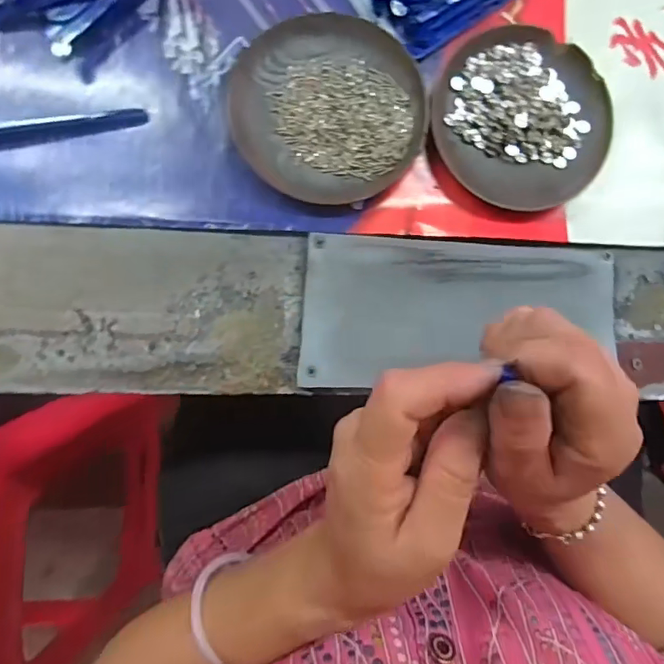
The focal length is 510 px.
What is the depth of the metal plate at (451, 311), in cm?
32.1
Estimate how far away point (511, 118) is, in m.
0.320
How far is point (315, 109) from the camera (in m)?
0.310
